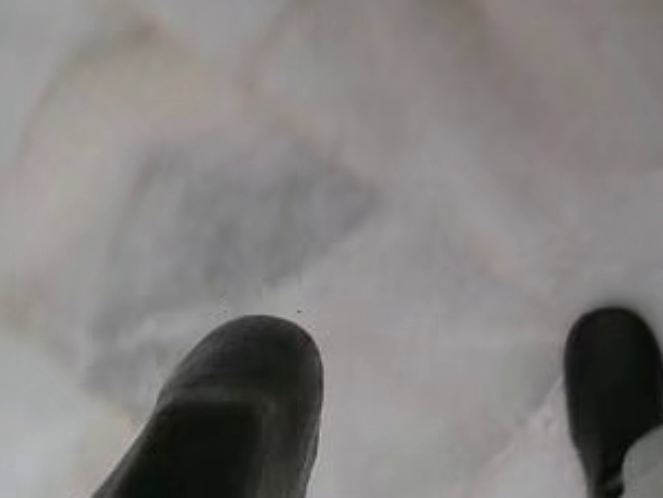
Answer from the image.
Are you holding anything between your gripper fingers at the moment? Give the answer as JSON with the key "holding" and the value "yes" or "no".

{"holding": "no"}

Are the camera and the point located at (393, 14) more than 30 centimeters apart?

Yes

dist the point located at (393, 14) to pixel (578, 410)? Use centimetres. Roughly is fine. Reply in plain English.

Best guess: 31 centimeters.

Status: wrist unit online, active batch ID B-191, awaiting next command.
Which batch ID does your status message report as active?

The active batch ID is B-191.

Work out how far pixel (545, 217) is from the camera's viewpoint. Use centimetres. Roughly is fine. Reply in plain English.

I'd say 64 centimeters.

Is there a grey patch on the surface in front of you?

Yes, there is a grey patch on the pale surface.

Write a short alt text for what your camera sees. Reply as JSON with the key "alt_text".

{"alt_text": "Two dark, rounded gripper fingers over a pale, blurry, marble-like surface with grey patches"}

